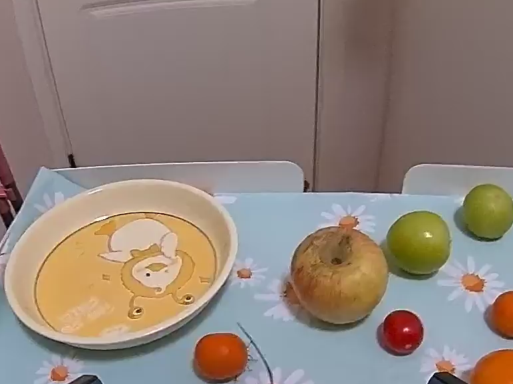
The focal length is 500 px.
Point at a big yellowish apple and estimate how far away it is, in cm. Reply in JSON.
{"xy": [339, 272], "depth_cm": 34.8}
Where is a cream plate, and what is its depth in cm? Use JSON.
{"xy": [125, 260], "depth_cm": 43.5}
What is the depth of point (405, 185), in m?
0.497
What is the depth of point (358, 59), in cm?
125.1
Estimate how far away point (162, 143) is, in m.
1.449
